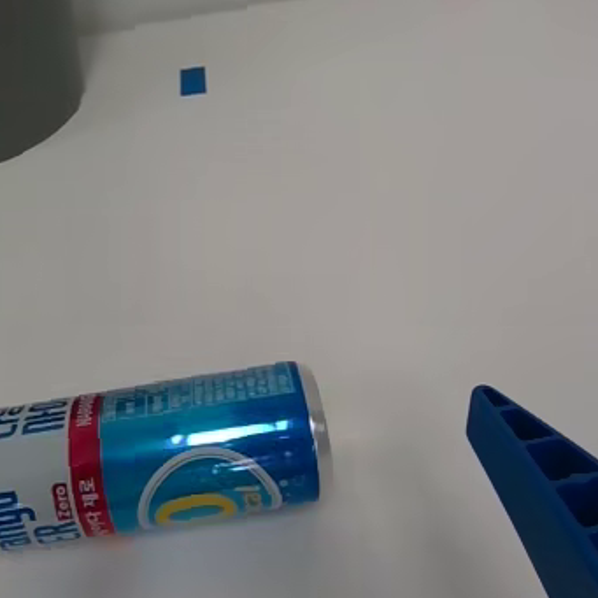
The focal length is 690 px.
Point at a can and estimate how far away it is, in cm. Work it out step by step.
Location: (141, 479)
Edges: (129, 388), (152, 532)
Size in the image = sqrt((152 - 129)**2 + (532 - 388)**2) = 146 px
True size ~ 5.2 cm
Distance from the camera = focal length * true size / size in the image = 690 * 5.2 / 146 = 24.6 cm
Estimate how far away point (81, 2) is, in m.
0.577
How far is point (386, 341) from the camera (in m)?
0.319
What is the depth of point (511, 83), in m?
0.454
